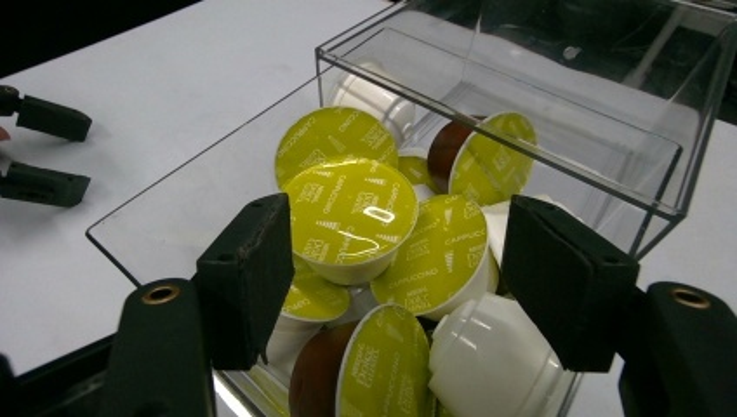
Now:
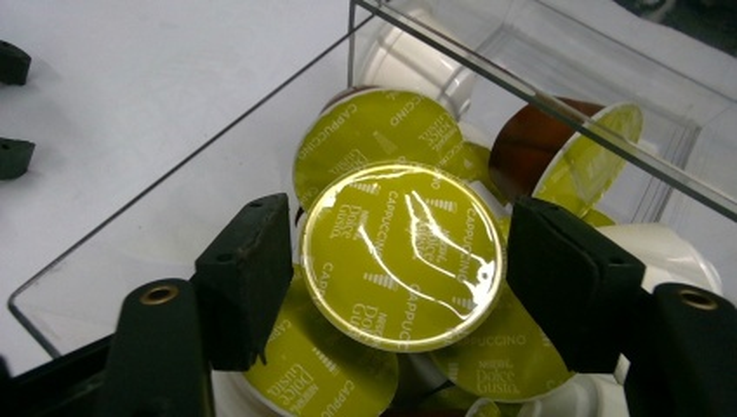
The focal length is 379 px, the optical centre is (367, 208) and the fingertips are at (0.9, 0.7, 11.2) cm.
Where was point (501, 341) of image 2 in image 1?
[421, 275]
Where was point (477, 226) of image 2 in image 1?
[399, 193]
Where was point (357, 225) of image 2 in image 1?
[315, 194]
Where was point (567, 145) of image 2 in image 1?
[467, 141]
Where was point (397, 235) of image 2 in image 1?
[342, 199]
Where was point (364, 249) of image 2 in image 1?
[318, 207]
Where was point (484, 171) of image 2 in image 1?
[429, 178]
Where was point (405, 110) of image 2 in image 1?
[349, 120]
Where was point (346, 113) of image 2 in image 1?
[308, 123]
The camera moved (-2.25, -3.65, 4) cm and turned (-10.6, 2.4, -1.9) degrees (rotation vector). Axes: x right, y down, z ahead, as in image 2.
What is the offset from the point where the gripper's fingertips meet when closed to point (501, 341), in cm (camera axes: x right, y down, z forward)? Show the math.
Match in image 1: (421, 275)
Lens distortion: small
With the camera's turn undone = (421, 275) rotated by (10.6, -2.4, 1.9) degrees = (403, 205)
Shift in y = 205 - 341 = -136 px
Pixels from centre = 205 - 208 = -3 px
Depth = (focal length * move down - pixels from centre * move ahead) / shift = (379 * (-3.65) - (-3) * 4) / (-136) = (-1383.35 - (-12)) / (-136) = -1371.35 / (-136) = 10.1 cm
Right of the camera = (x - centre x) * depth / focal length = (501 - 367) * 10.1 / 379 = 3.6 cm
Down from the camera = (y - centre y) * depth / focal length = (341 - 208) * 10.1 / 379 = 3.5 cm
Offset = (right, down, depth) - fingertips = (3.6, 3.5, 10.1) - (0.9, 0.7, 11.2) = (2.7, 2.8, -1.1) cm
Between the fingers? no
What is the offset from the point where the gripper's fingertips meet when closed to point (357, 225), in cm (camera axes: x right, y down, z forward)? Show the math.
Match in image 1: (315, 194)
Lens distortion: small
With the camera's turn undone = (315, 194) rotated by (10.6, -2.4, 1.9) degrees = (299, 120)
Shift in y = 120 - 225 = -105 px
Pixels from centre = 120 - 208 = -88 px
Depth = (focal length * move down - pixels from centre * move ahead) / shift = (379 * (-3.65) - (-88) * 4) / (-105) = (-1383.35 - (-352)) / (-105) = -1031.35 / (-105) = 9.8 cm
Right of the camera = (x - centre x) * depth / focal length = (357 - 367) * 9.8 / 379 = -0.3 cm
Down from the camera = (y - centre y) * depth / focal length = (225 - 208) * 9.8 / 379 = 0.4 cm
Offset = (right, down, depth) - fingertips = (-0.3, 0.4, 9.8) - (0.9, 0.7, 11.2) = (-1.2, -0.3, -1.4) cm
Between the fingers? yes
